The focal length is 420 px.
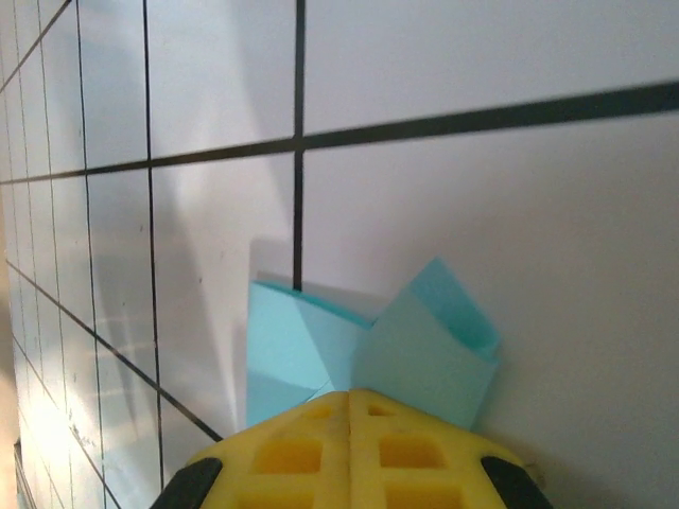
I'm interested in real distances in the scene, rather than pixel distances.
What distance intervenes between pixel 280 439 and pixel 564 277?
0.173ft

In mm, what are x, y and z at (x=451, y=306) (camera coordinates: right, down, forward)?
(21, 9, 78)

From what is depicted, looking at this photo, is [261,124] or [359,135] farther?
[261,124]

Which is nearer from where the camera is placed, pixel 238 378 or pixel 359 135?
pixel 359 135

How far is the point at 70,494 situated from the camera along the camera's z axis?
357 millimetres

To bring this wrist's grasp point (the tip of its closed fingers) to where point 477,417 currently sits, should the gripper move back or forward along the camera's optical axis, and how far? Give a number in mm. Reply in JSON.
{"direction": "back", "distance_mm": 18}

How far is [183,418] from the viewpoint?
17.2 centimetres

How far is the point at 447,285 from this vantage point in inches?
3.08

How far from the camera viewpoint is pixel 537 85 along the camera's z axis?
64 mm

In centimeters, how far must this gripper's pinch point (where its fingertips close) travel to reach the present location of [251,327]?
4.3

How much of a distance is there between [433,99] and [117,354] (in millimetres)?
223

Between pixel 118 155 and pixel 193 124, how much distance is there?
0.081 meters

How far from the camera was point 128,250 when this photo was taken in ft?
0.663

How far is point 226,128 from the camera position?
5.11 inches

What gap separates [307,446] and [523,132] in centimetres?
6.3

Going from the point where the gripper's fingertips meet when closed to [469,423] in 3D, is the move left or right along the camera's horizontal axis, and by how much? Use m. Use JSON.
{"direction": "right", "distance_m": 0.021}

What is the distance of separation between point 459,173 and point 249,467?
0.060m

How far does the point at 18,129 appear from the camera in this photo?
402 mm

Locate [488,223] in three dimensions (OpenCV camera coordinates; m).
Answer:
(0.026, -0.006, 0.071)

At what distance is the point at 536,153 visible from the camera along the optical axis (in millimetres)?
65

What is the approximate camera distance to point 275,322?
0.113 metres

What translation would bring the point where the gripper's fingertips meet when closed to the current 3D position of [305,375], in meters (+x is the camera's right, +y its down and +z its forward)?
(-0.011, -0.005, 0.013)

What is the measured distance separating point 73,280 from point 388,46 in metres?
0.288

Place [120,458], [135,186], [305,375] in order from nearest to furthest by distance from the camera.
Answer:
[305,375] < [135,186] < [120,458]

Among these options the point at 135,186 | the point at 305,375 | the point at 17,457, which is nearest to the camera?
the point at 305,375

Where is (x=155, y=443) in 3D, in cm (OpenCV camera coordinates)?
(-8.7, 8.8, 19.8)
